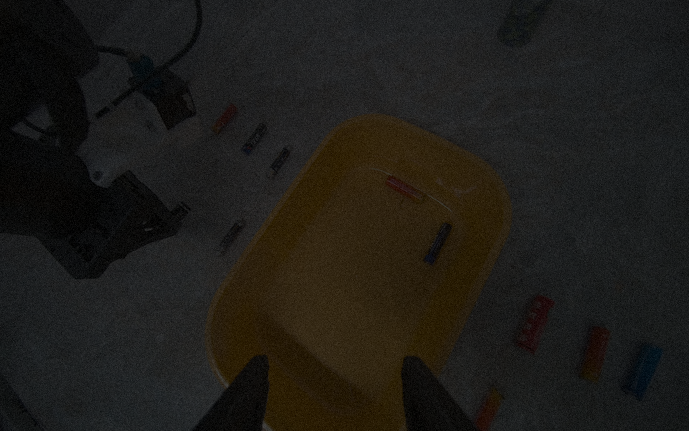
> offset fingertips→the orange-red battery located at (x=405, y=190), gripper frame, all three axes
For the jaws to reach the orange-red battery located at (x=405, y=190), they need to travel 7.5 centimeters right, 0.7 centimeters up and 18.6 centimeters forward.
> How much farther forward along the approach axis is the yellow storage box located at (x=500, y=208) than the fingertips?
Ignoring sideways offset, the yellow storage box located at (x=500, y=208) is ahead of the fingertips along the gripper's axis by 11.4 centimeters.
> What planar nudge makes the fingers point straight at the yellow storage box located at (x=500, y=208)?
The gripper is lined up with the yellow storage box located at (x=500, y=208) once it moves 12.9 centimeters right and 1.6 centimeters up.
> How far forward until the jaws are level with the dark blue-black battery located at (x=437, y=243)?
The axial distance from the jaws to the dark blue-black battery located at (x=437, y=243) is 14.5 centimeters.
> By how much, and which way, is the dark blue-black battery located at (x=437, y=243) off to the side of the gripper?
Lining my fingers up with the dark blue-black battery located at (x=437, y=243) takes a sideways move of 10.1 centimeters right.
